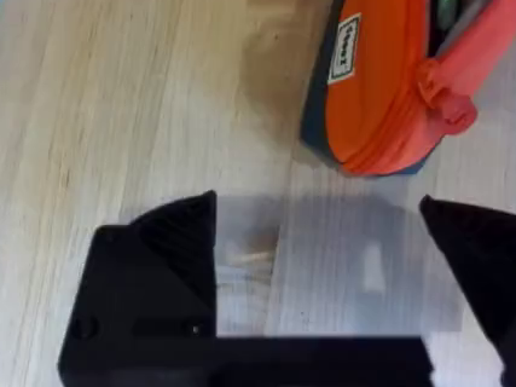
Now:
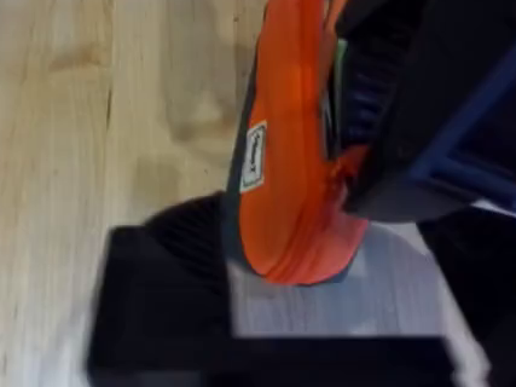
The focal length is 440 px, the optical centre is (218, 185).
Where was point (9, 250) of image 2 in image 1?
[80, 81]
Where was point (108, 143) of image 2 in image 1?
out of view
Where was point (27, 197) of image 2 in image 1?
[102, 35]
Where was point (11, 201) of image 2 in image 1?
[87, 36]
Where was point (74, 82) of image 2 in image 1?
out of view
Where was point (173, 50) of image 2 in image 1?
out of view
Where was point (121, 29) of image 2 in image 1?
out of view
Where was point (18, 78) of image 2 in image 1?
out of view
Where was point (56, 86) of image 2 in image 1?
out of view
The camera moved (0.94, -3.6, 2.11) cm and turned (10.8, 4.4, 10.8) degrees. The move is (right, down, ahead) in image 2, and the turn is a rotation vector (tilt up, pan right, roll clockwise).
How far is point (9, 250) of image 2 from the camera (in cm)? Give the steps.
Match in image 1: (80, 81)
Lens distortion: small
Without the rotation = (80, 81) rotated by (-10.8, -4.4, -10.8) degrees = (36, 194)
Disparity in y = 194 - 250 = -56 px
Pixels from centre = 194 - 185 = 9 px
Depth = (focal length × move down - pixels from centre × move ahead) / disparity = (440 × (-3.6) - 9 × 2.11) / (-56) = (-1584 - 18.99) / (-56) = -1602.99 / (-56) = 28.6 cm
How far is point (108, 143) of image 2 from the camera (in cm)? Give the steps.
Match in image 1: out of view, so can't triangulate
Estimated depth ≈ 30.8 cm
